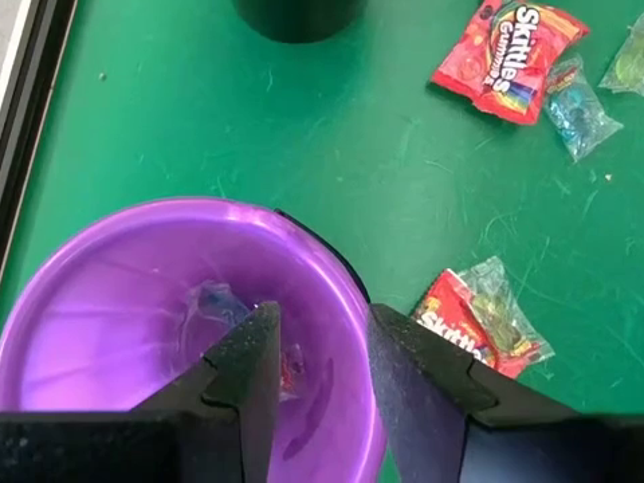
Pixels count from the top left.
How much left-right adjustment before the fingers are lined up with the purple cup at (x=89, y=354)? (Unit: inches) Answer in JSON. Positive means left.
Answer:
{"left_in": 4.6}
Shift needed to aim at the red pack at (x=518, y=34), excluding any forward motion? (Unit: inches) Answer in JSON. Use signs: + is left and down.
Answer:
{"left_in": -6.0, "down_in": -3.6}
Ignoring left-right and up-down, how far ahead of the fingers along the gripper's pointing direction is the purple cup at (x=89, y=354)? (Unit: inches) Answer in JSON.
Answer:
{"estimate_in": 4.0}
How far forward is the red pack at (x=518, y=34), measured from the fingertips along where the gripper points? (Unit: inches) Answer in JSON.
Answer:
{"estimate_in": 9.4}
